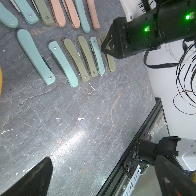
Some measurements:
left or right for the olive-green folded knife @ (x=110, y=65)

right

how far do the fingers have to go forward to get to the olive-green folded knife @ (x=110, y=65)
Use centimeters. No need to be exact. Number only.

29

